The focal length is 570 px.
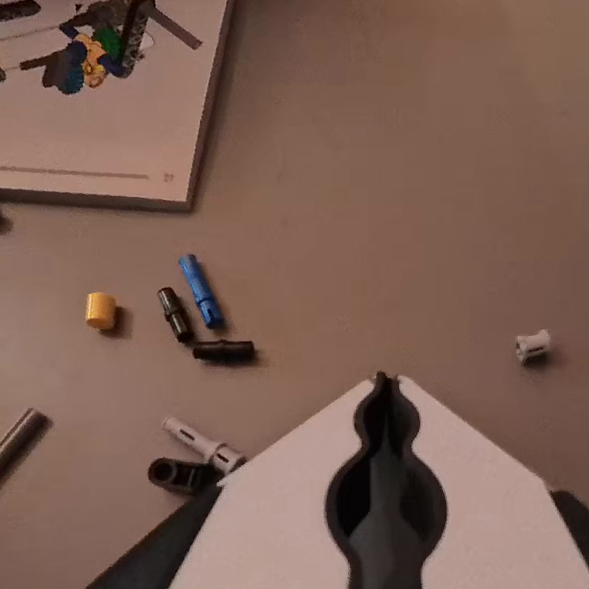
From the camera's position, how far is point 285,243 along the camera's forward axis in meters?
0.180

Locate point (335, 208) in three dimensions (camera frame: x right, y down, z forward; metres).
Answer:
(0.014, -0.024, 0.183)

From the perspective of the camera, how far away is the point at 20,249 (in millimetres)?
195

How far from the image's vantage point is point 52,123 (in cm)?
21.1

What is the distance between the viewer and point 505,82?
195mm

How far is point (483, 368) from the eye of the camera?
15.0 centimetres

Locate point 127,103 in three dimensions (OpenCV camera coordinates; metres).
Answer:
(-0.049, -0.055, 0.210)

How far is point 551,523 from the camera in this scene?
7.7cm

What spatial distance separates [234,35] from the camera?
222mm

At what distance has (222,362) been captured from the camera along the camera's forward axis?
16.5 centimetres

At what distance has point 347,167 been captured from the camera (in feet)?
0.621

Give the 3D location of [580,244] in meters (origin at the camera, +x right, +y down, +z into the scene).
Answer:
(0.084, -0.014, 0.163)
